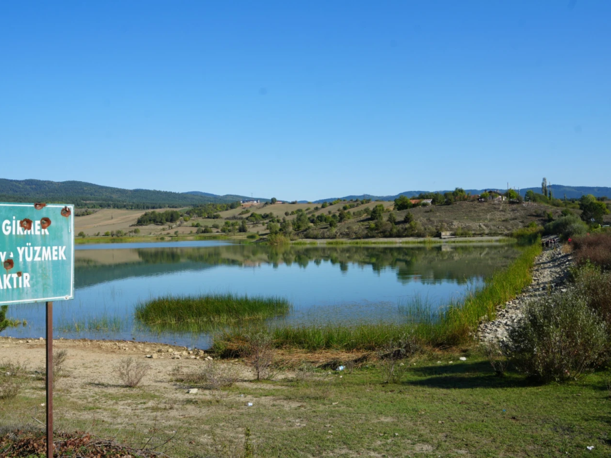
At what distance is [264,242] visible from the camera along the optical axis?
68.8 m

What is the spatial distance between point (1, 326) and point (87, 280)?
80.4 ft

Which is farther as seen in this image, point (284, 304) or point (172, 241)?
point (172, 241)

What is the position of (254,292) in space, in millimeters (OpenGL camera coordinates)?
(-2258, -2849, -24318)

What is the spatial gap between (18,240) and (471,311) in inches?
474

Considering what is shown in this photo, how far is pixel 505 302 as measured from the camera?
58.3 ft

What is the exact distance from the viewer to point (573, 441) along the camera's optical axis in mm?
5265

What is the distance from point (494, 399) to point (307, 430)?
2.76 metres

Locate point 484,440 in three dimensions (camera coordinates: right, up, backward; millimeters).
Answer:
(1774, -2099, -5447)

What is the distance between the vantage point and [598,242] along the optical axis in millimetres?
26107

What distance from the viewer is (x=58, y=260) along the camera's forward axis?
4.15m

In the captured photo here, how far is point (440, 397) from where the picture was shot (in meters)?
7.49

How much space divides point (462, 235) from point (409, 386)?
59524 mm

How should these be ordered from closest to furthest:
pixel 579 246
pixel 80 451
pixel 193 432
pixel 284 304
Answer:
pixel 80 451 < pixel 193 432 < pixel 284 304 < pixel 579 246

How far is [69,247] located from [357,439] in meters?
3.37

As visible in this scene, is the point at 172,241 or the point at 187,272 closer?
the point at 187,272

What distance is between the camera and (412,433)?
18.8 feet

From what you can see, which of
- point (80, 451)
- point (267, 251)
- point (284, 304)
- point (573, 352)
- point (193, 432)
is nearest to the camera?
point (80, 451)

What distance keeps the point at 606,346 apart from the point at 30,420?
780 cm

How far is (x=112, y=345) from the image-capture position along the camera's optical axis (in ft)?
46.9

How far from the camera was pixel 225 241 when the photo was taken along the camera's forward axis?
74.7 metres

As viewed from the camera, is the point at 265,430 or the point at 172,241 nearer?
the point at 265,430

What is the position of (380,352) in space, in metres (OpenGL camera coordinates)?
(1.54, -2.52, -11.20)
